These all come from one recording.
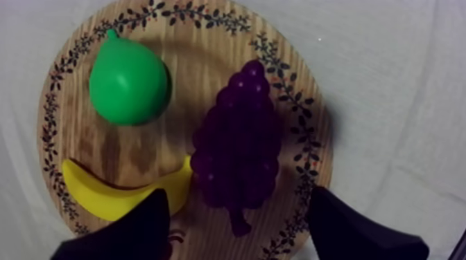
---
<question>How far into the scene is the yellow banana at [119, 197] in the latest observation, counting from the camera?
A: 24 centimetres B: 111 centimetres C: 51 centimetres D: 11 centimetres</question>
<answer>A</answer>
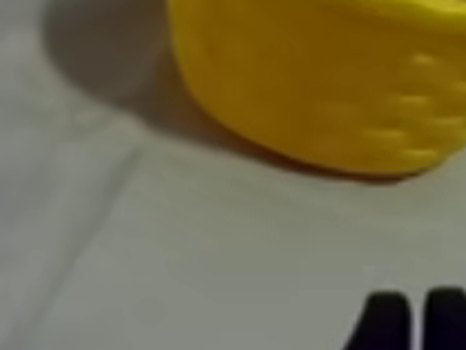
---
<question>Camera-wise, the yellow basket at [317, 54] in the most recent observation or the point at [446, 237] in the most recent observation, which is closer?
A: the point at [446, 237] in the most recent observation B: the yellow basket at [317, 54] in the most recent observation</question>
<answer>B</answer>
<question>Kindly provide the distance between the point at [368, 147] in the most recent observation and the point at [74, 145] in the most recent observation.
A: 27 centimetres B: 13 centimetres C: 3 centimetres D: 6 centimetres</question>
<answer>B</answer>
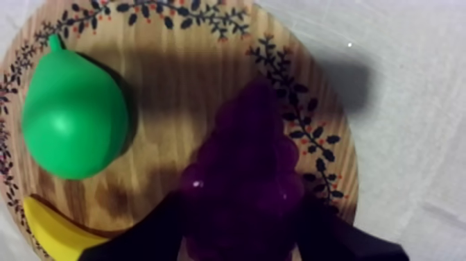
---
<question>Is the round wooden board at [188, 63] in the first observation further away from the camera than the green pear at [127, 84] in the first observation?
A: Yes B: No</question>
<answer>A</answer>
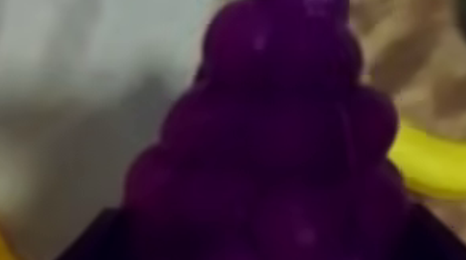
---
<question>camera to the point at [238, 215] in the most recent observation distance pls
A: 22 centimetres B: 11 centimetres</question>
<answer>B</answer>
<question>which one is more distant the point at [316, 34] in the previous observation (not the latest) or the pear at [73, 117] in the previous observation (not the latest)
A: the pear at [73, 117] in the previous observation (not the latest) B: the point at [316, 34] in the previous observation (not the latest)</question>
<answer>B</answer>
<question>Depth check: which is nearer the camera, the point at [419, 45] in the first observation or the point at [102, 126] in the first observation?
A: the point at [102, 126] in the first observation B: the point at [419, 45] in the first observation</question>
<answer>B</answer>
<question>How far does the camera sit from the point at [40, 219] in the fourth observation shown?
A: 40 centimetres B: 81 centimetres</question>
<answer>A</answer>
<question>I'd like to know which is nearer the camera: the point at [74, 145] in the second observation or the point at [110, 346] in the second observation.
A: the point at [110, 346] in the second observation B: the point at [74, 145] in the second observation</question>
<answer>A</answer>
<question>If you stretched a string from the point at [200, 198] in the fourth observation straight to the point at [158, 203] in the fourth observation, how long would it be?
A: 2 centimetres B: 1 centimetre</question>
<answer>B</answer>
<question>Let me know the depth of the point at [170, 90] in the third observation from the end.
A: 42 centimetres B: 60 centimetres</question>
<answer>A</answer>
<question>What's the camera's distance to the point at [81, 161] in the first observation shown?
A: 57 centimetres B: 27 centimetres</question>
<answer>B</answer>
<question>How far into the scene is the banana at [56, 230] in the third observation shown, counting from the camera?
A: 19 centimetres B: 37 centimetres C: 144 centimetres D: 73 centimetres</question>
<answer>A</answer>
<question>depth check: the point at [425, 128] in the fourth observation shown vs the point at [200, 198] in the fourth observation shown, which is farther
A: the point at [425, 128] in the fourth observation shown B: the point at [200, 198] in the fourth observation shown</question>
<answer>A</answer>
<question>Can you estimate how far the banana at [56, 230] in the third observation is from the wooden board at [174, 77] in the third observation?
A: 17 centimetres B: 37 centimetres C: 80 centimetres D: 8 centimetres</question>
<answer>A</answer>
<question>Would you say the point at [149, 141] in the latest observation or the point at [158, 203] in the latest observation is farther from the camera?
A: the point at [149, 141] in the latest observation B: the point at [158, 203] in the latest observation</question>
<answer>A</answer>
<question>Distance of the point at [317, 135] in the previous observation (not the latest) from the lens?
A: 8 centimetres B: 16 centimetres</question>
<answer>B</answer>
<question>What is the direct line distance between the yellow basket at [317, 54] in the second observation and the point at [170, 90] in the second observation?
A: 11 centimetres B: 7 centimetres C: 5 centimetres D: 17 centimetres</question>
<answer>A</answer>
